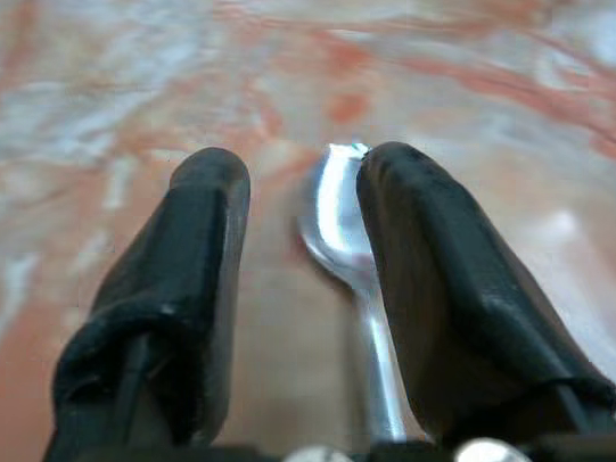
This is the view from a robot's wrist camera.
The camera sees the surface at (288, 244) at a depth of 175 mm.
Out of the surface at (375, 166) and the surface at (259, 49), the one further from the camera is the surface at (259, 49).
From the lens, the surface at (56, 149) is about 234 mm away.
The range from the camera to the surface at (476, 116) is 220 mm.
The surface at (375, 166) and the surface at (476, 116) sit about 146 mm from each other.
